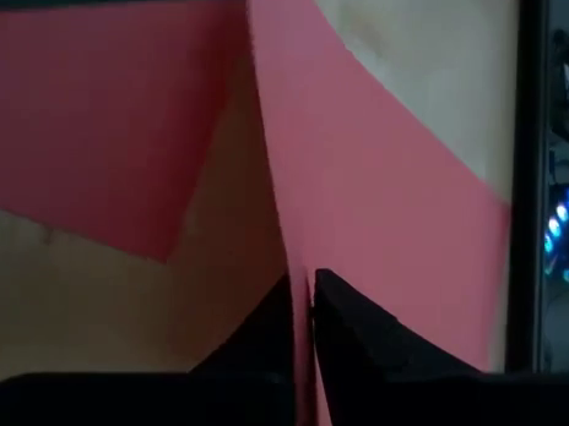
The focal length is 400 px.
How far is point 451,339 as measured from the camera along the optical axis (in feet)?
0.89

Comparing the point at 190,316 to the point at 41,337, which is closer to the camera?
the point at 41,337

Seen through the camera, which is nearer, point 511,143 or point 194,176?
point 194,176

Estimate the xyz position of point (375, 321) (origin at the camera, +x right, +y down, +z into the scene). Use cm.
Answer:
(1.6, 1.9, 7.2)

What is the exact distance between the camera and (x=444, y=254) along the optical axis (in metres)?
0.27

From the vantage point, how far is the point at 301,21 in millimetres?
205

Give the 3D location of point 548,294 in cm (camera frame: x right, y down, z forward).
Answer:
(21.3, 6.6, 33.0)

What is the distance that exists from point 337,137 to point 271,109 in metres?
0.04

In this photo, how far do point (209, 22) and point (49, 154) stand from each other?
87 mm

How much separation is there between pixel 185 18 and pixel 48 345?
135 millimetres

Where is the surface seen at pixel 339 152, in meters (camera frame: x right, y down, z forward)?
(0.029, -0.033, 0.215)

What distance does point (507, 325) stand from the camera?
0.32 meters

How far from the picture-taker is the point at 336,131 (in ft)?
0.71

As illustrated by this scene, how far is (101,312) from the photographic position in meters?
0.14

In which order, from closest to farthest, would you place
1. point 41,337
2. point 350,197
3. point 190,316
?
point 41,337, point 190,316, point 350,197

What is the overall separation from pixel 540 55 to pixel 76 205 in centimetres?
38.5

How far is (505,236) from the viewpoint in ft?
1.09

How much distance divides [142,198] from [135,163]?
14 mm

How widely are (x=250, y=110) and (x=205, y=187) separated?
43 millimetres

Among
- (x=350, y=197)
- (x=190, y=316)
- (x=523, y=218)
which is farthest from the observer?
(x=523, y=218)

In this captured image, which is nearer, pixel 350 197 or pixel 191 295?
pixel 191 295

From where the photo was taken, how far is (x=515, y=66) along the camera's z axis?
36.1cm

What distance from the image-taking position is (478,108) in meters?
0.32
